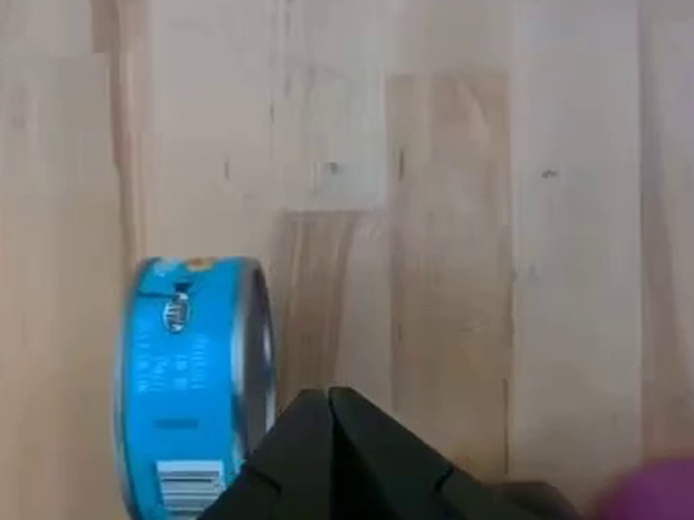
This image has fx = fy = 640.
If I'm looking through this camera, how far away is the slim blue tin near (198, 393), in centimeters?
~15 cm
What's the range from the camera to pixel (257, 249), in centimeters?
~23 cm
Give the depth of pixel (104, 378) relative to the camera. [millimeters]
~233 mm
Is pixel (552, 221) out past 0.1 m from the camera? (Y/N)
Y
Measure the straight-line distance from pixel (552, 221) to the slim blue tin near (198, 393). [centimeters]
~14 cm
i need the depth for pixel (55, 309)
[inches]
~9 in
